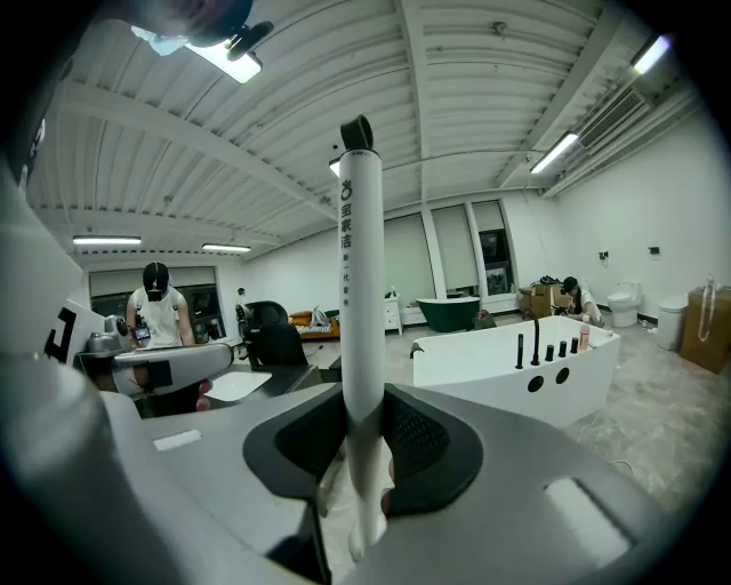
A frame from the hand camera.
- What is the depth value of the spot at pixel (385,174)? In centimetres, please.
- 241.0 cm
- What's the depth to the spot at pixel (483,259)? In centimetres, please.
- 325.8 cm
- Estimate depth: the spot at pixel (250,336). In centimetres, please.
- 89.3 cm
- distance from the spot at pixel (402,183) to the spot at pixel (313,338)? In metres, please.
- 3.837 m
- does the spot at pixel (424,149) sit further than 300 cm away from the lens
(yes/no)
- no
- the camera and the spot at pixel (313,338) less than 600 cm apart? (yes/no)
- yes
